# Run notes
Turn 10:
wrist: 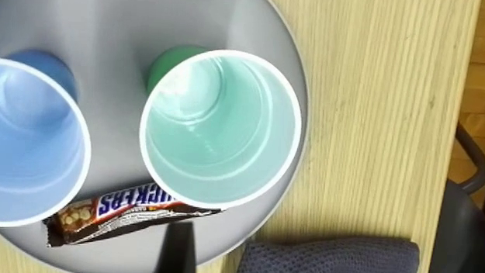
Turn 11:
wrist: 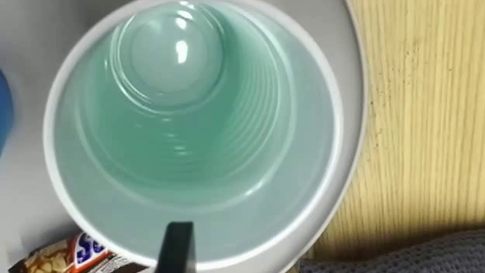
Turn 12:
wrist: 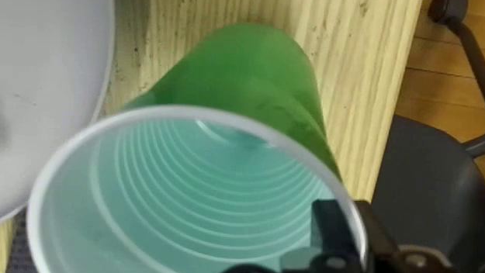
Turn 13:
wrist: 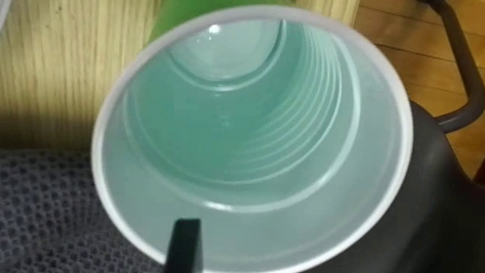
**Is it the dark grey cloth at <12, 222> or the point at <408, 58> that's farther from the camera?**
That's the point at <408, 58>.

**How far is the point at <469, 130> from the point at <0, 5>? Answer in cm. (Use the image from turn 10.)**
roughly 118 cm

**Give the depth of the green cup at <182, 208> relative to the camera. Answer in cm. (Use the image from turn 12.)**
About 21 cm.

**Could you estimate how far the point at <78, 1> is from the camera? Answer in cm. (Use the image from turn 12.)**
Somewhere near 25 cm.

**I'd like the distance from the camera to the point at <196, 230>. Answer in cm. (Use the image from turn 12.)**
21 cm from the camera.

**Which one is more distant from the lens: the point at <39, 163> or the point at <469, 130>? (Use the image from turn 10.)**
The point at <469, 130> is further.

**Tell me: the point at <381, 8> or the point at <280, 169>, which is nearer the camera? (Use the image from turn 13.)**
The point at <280, 169> is nearer the lens.

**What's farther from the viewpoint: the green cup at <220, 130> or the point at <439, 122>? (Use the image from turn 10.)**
The point at <439, 122> is further away.

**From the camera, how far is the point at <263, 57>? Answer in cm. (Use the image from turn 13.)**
Estimated at 26 cm.

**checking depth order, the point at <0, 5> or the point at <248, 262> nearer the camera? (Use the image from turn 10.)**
That's the point at <0, 5>.

